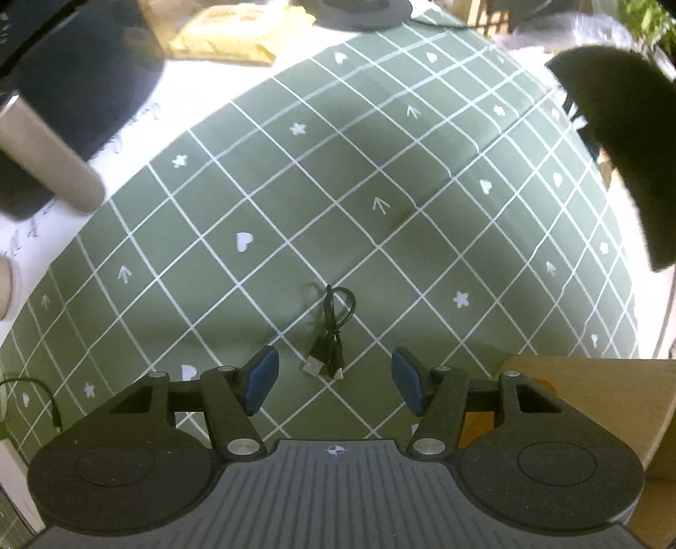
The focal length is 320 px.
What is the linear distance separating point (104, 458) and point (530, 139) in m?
0.396

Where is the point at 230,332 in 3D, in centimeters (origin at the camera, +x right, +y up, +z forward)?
(-7.6, -3.7, 21.6)

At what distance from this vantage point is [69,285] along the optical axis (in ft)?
0.683

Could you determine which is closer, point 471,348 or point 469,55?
point 471,348

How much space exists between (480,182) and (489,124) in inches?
3.06

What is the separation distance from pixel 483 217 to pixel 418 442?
234 mm

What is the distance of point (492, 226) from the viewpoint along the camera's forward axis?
246mm

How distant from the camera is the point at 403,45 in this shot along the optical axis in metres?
0.278

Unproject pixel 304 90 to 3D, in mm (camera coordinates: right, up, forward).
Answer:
(-29, 179, 255)

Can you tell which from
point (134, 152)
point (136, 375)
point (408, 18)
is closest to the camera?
point (136, 375)

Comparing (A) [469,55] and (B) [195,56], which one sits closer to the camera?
(B) [195,56]

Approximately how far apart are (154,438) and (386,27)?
1.345ft

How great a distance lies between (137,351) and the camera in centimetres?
20.7

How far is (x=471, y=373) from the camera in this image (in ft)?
0.741

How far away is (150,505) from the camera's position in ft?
0.126

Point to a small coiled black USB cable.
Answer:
(332,334)

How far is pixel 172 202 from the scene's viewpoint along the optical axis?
0.228 meters

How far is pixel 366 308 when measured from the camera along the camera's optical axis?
0.743ft
